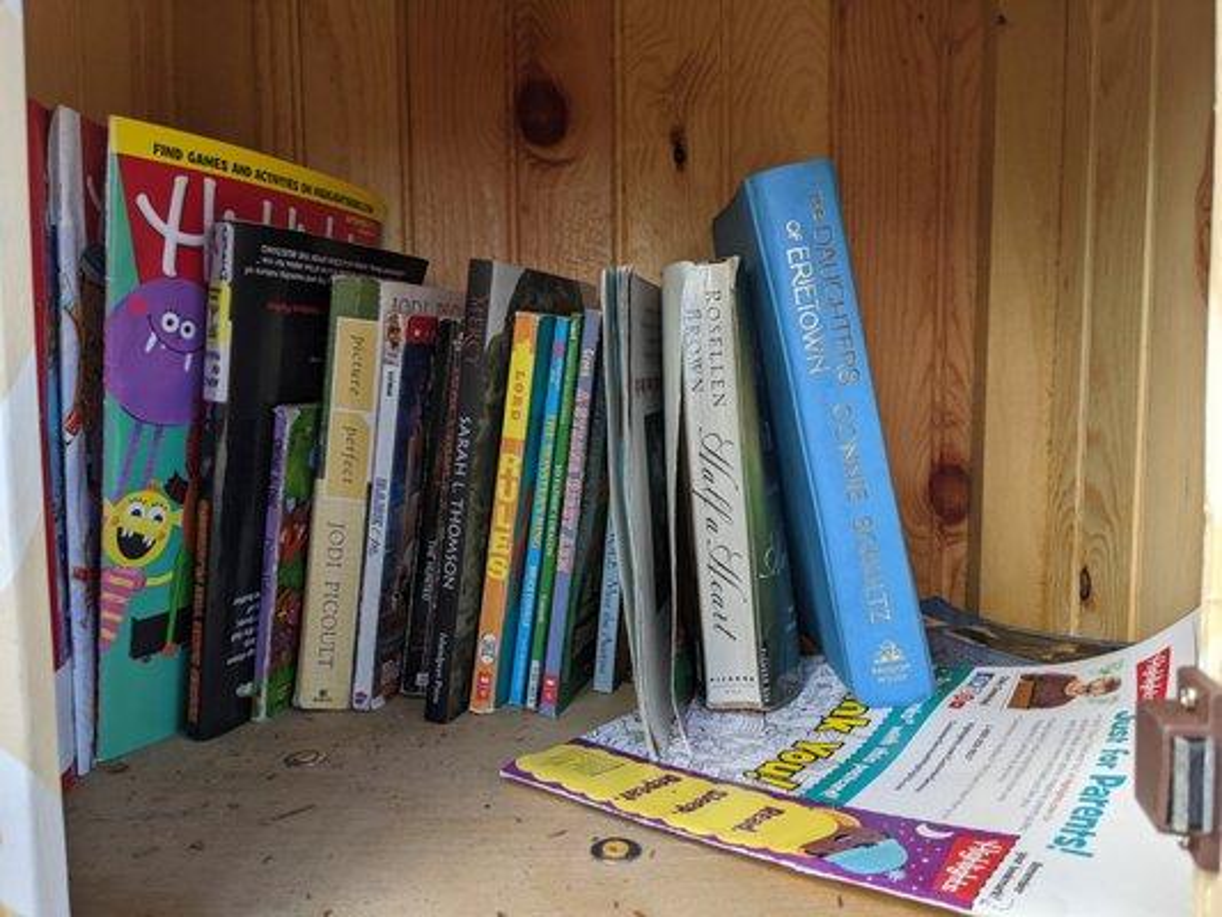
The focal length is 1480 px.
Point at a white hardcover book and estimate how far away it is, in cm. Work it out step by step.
Pixel: (718, 480)
Opposite edges: (705, 264), (732, 704)
Size in pixels = √((732 − 705)² + (704 − 264)²) = 441 px
Real size ≈ 18.9 cm
Depth = focal length × real size / size in pixels = 1480 × 18.9 / 441 = 63.4 cm
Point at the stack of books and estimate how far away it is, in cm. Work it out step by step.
Pixel: (443, 457)
Opposite edges: (44, 409), (897, 519)
Size in pixels = √((897 − 44)² + (519 − 409)²) = 860 px
Real size ≈ 37.6 cm
Depth = focal length × real size / size in pixels = 1480 × 37.6 / 860 = 64.7 cm
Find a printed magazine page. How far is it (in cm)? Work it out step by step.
Pixel: (915, 787)
Opposite edges: (503, 773), (1129, 787)
Size in pixels = √((1129 − 503)² + (787 − 773)²) = 626 px
Real size ≈ 24.2 cm
Depth = focal length × real size / size in pixels = 1480 × 24.2 / 626 = 57.2 cm
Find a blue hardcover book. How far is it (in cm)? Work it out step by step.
Pixel: (828, 434)
Opposite edges: (778, 168), (883, 704)
Size in pixels = √((883 − 778)² + (704 − 168)²) = 546 px
Real size ≈ 23.8 cm
Depth = focal length × real size / size in pixels = 1480 × 23.8 / 546 = 64.5 cm
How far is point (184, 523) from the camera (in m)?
0.632
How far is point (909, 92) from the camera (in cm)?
79.6
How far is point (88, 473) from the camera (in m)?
0.605
